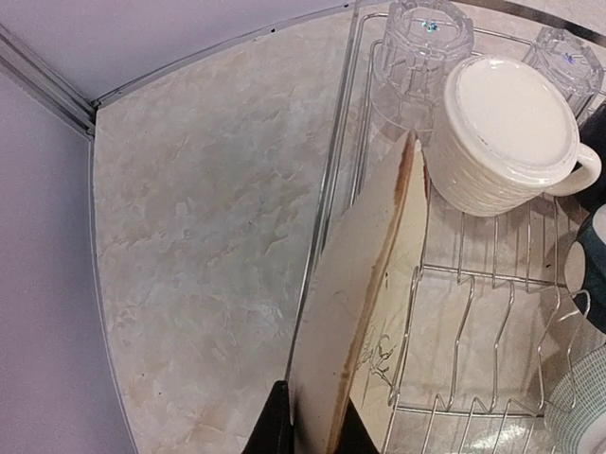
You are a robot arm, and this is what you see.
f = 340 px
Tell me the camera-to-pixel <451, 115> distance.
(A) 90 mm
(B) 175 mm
B

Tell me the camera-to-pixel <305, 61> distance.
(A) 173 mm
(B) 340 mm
B

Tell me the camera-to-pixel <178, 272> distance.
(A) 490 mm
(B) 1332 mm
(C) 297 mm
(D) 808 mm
C

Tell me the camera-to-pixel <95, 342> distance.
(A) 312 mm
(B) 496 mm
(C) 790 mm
A

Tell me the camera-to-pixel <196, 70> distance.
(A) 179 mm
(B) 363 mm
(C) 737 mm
B

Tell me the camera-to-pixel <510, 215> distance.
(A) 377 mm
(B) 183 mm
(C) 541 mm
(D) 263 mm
D

